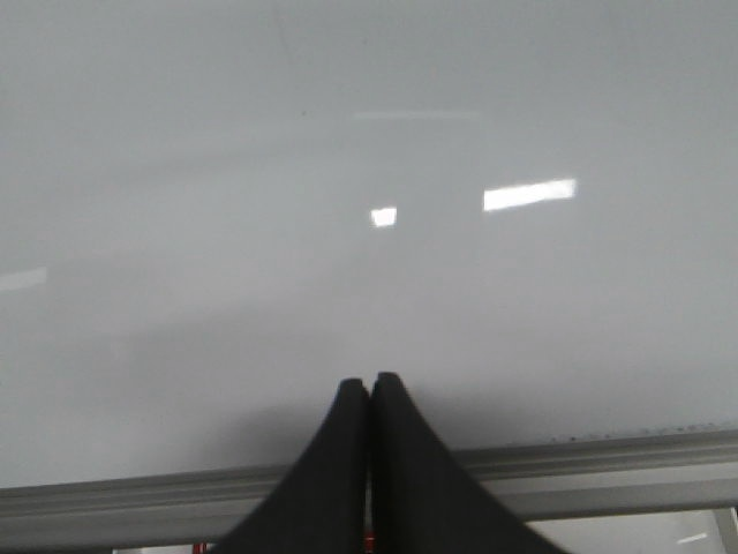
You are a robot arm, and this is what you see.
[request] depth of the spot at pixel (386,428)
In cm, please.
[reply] about 9.1 centimeters
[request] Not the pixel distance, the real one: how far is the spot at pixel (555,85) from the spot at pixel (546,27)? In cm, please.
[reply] about 1.4 centimeters
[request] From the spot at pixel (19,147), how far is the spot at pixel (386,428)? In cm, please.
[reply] about 13.1 centimeters
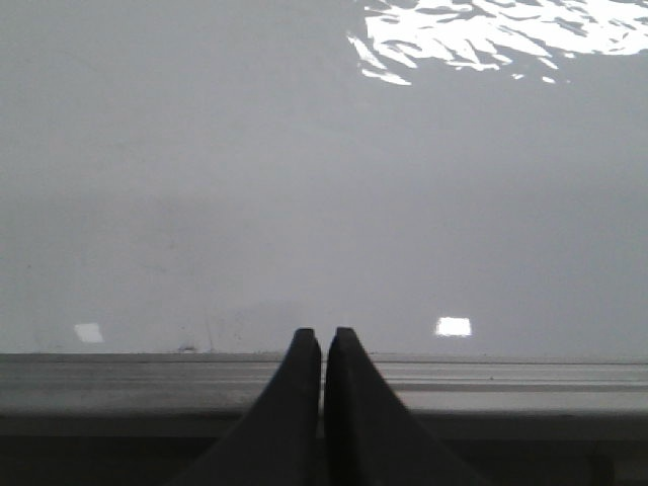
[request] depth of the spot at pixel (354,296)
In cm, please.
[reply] about 18.4 centimeters
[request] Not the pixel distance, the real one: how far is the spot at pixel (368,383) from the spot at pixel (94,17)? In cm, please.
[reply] about 17.1 centimeters
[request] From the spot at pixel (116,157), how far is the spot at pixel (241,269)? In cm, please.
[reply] about 6.2 centimeters
